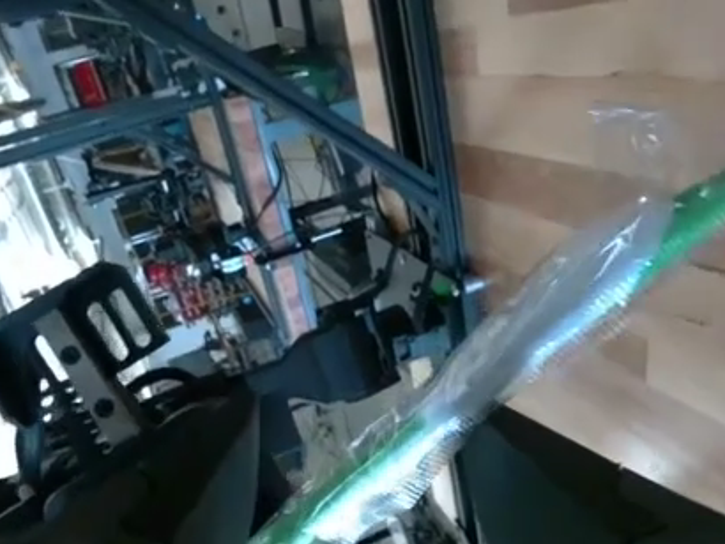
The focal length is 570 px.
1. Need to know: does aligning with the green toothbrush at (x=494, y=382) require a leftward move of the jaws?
no
